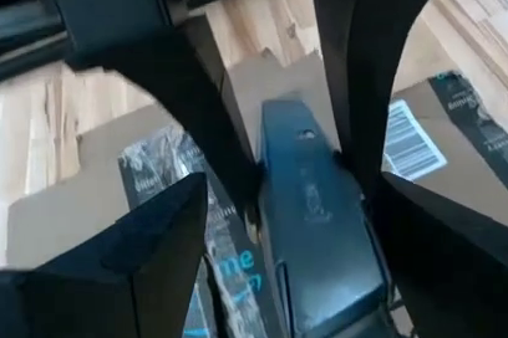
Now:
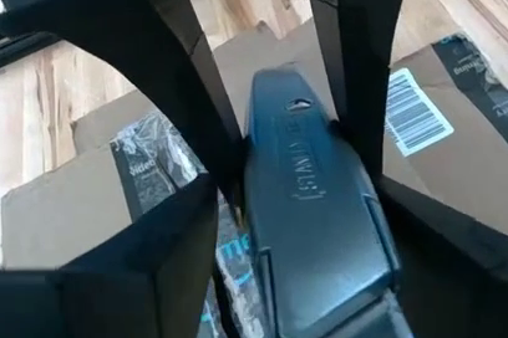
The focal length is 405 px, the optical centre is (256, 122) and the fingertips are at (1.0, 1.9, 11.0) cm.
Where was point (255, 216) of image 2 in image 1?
[268, 234]
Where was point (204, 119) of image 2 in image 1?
[224, 145]
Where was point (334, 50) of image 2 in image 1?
[341, 91]
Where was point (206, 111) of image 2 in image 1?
[226, 138]
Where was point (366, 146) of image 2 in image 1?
[366, 176]
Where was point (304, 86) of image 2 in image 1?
[310, 118]
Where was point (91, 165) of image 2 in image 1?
[96, 179]
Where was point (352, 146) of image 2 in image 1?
[354, 175]
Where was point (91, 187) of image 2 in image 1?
[97, 199]
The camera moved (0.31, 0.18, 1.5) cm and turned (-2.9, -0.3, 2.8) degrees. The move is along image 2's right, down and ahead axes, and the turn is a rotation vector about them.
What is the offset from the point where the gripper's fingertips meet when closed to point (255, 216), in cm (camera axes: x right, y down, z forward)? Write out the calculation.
In image 1: (268, 234)
Lens distortion: small, but the shift is too small to rely on once the turn is undone
Depth ≈ 8.2 cm
Right of the camera = (x - centre x) × depth / focal length = (255 - 256) × 8.2 / 405 = 0.0 cm
Down from the camera = (y - centre y) × depth / focal length = (216 - 122) × 8.2 / 405 = 1.9 cm
Offset = (right, down, depth) - fingertips = (0.0, 1.9, 8.2) - (1.0, 1.9, 11.0) = (-1.0, 0.0, -2.8) cm
Is that point where the fingertips would close? maybe
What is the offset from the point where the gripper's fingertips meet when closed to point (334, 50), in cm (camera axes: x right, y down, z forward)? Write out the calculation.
In image 1: (341, 91)
Lens distortion: small
With the camera's turn undone = (341, 91) rotated by (2.9, 0.3, -2.8) degrees = (342, 66)
Parallax in y = 66 - 50 = 16 px
Pixels from centre = 66 - 122 = -56 px
Depth = (focal length × move down - pixels from centre × move ahead) / parallax = (405 × 0.18 - (-56) × 1.5) / 16 = (72.9 - (-84)) / 16 = 156.9 / 16 = 9.8 cm
Right of the camera = (x - centre x) × depth / focal length = (334 - 256) × 9.8 / 405 = 1.9 cm
Down from the camera = (y - centre y) × depth / focal length = (50 - 122) × 9.8 / 405 = -1.7 cm
Offset = (right, down, depth) - fingertips = (1.9, -1.7, 9.8) - (1.0, 1.9, 11.0) = (0.9, -3.6, -1.2) cm
Is that point where the fingertips would close? no
